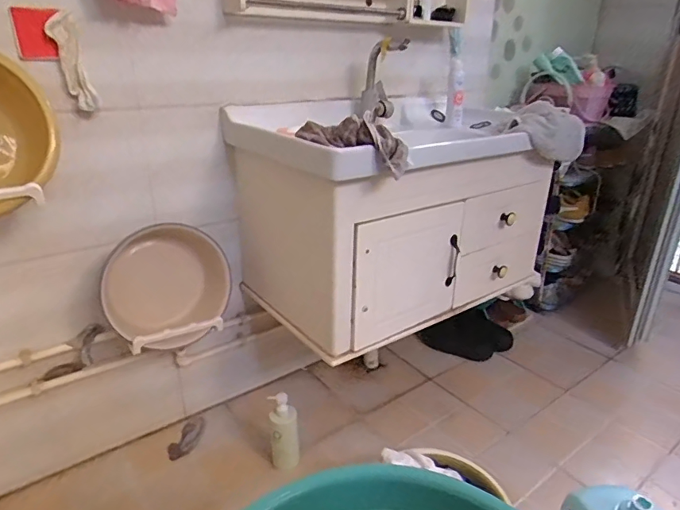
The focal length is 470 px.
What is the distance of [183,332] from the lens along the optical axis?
106.2 centimetres

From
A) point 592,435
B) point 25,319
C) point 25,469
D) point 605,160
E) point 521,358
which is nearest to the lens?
point 25,319

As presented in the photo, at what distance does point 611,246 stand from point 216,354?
180.4cm

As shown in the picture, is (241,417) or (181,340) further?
(241,417)

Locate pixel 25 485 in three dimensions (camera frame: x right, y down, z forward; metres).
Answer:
(-0.775, 0.568, 1.150)

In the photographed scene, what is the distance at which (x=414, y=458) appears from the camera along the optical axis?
1.023 m

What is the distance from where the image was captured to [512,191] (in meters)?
1.255

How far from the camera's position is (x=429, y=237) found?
1.101 m

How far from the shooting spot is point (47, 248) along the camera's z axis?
1.002 metres

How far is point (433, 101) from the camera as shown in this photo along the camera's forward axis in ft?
5.131

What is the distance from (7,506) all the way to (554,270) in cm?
199.7

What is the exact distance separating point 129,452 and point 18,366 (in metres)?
0.390

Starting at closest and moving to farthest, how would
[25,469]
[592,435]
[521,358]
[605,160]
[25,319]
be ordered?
[25,319], [25,469], [592,435], [521,358], [605,160]

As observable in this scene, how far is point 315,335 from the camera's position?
105.5 cm

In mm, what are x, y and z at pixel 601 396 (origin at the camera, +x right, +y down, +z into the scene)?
(842, 456, 1502)

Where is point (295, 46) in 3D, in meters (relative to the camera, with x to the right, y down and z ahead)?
(-0.118, -0.550, 1.231)

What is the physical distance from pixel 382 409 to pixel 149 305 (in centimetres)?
75.2

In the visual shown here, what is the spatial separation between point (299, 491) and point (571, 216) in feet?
5.579

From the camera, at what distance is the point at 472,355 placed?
1734mm

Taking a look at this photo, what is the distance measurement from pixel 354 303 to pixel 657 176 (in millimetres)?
1797

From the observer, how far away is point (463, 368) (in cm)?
164.7

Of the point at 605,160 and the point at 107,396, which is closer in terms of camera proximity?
the point at 107,396
